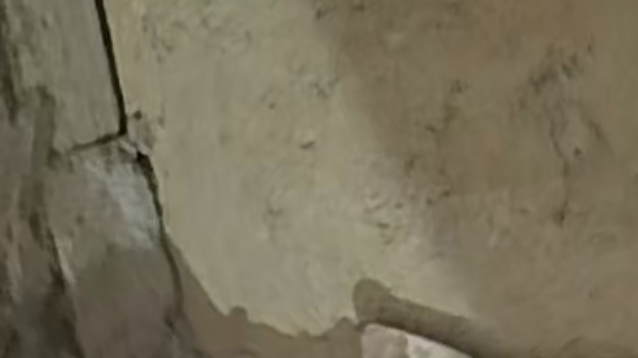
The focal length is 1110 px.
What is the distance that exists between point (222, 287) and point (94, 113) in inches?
5.17

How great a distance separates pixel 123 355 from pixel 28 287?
0.084 m

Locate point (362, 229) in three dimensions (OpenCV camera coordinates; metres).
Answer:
(0.024, 0.028, 0.614)

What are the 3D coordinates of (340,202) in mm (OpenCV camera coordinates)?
(12, 13, 620)

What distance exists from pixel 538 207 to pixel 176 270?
0.272 metres

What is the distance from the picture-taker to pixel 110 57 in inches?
27.84

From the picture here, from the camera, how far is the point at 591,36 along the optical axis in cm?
49.6

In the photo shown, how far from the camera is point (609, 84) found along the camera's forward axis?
496 millimetres

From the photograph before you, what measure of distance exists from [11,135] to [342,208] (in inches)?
7.47

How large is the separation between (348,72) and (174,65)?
0.133m

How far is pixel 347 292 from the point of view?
63.3cm

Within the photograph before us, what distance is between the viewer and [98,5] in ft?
2.298

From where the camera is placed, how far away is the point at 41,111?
0.661 meters

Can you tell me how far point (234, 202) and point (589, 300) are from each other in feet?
0.774

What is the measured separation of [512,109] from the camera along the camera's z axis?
533 millimetres

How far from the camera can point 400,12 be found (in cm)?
56.0

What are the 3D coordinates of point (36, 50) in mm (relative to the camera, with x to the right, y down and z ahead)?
(-162, -74, 662)

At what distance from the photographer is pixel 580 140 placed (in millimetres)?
514
